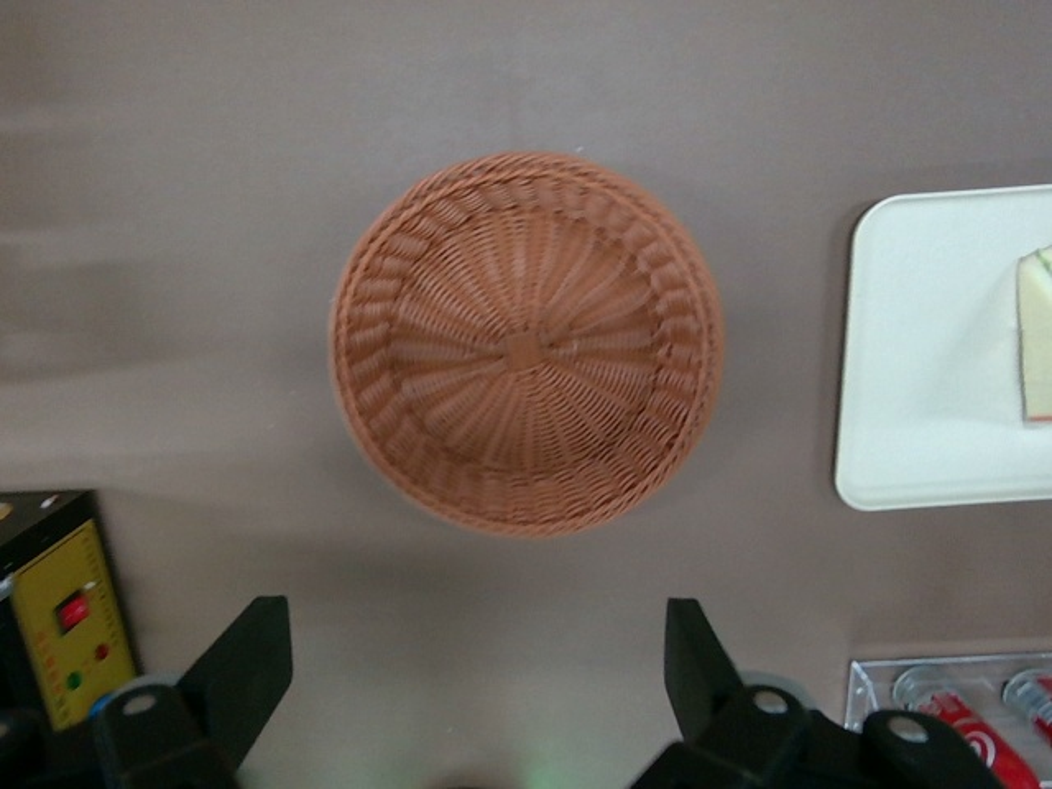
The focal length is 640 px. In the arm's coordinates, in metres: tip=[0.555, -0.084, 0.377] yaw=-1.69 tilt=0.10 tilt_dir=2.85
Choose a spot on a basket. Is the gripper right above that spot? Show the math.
Basket: pixel (528, 321)
Going straight down, the gripper lands at: (520, 350)
Offset right in the picture: about 0.006 m
Offset up in the picture: about 0.024 m
Picture right, in the arm's axes = (cos(yaw), sin(yaw)) = (cos(-1.69), sin(-1.69)) = (-0.119, -0.993)
Picture up, in the arm's axes = (-sin(yaw), cos(yaw)) = (0.993, -0.119)
Move = offset right * picture right + offset up * picture up = 0.006 * (-0.119, -0.993) + 0.024 * (0.993, -0.119) = (0.023, -0.009) m
Target = tip + move = (0.555, -0.084) + (0.023, -0.009) = (0.578, -0.093) m
Length of the move = sqrt(0.023^2 + (-0.009)^2) = 0.025 m
Lined up (within 0.02 m)? 0.025 >= 0.02, so no
